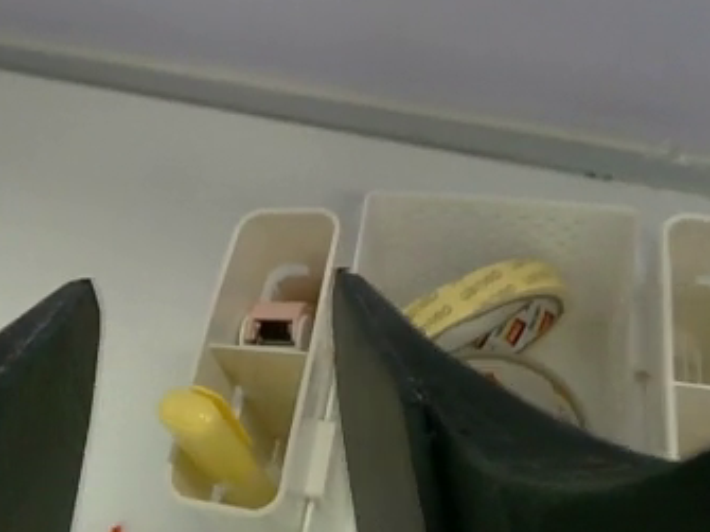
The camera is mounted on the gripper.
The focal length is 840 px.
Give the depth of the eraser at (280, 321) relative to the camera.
0.353m
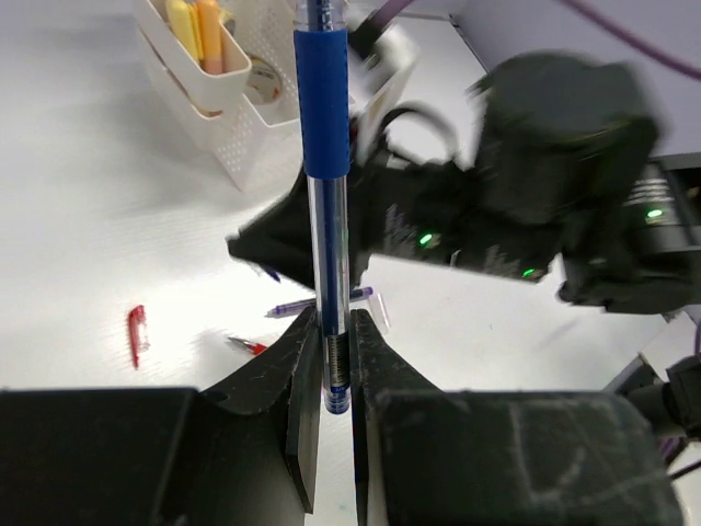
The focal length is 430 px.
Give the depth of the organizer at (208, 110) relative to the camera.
0.364m
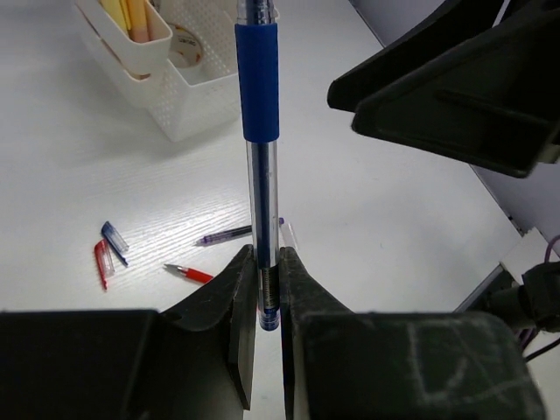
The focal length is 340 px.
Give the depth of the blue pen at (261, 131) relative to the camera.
0.092m
